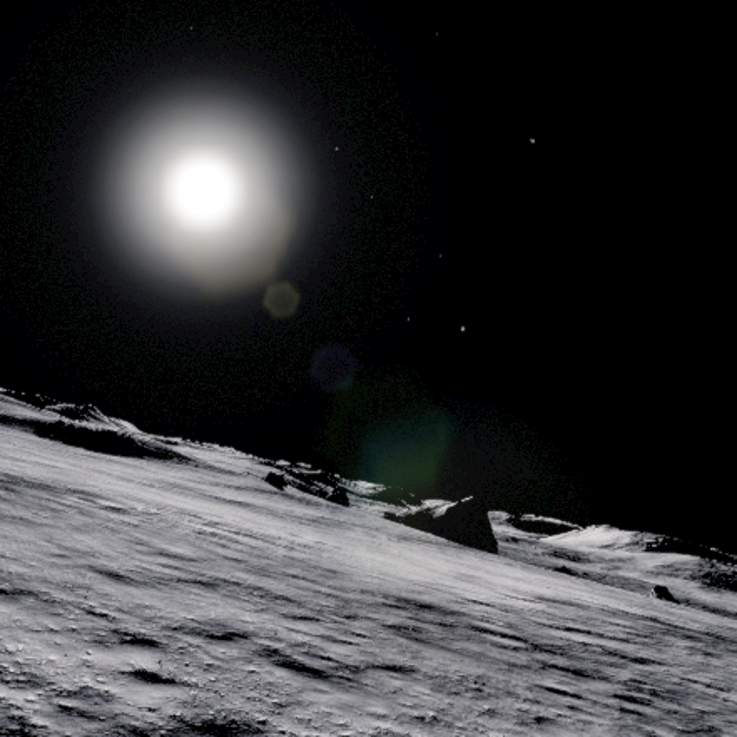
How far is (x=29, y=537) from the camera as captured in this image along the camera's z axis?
34.1ft

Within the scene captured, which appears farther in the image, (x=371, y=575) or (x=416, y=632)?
(x=371, y=575)

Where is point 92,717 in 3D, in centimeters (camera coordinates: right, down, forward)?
(-249, 312, 473)

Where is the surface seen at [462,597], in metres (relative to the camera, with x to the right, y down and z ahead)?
(2.86, 7.47, 18.58)

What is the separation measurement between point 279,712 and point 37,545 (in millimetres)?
6748

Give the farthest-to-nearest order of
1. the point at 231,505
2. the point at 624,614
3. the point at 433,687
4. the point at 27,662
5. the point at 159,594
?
1. the point at 231,505
2. the point at 624,614
3. the point at 159,594
4. the point at 433,687
5. the point at 27,662

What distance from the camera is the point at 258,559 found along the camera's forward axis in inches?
600

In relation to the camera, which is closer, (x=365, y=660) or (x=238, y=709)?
(x=238, y=709)

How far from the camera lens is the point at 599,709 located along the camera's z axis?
9846 millimetres

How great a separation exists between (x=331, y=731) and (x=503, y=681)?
16.4ft

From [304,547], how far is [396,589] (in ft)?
16.8

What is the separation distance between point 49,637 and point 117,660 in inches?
35.2

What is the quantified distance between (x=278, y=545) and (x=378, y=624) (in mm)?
8377

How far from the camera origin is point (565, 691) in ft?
34.2

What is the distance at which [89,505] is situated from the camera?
54.2 ft

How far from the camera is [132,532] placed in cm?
1403

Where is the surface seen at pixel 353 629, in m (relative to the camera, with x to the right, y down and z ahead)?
(-0.39, 4.91, 10.49)

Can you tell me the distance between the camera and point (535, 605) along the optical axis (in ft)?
71.0

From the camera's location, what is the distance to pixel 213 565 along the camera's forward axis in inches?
498

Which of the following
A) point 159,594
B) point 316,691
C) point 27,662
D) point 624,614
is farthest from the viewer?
point 624,614

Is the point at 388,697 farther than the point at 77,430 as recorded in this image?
No

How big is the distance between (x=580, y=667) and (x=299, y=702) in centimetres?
866

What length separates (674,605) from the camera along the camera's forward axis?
40673 mm
